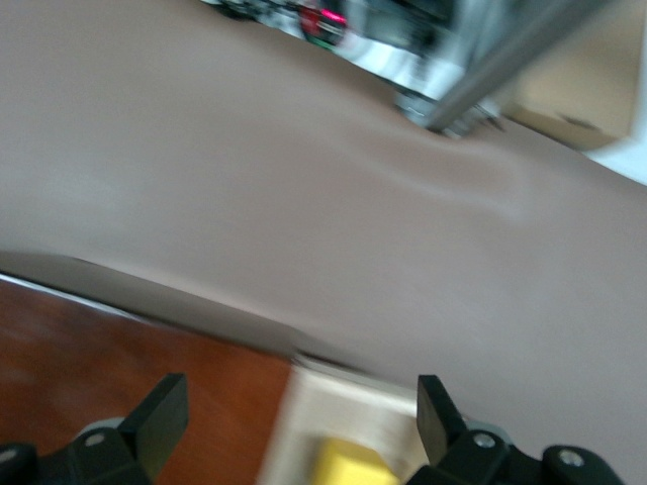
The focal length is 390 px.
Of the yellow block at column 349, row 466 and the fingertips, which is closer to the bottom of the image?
the yellow block at column 349, row 466
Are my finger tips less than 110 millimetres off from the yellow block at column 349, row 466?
no
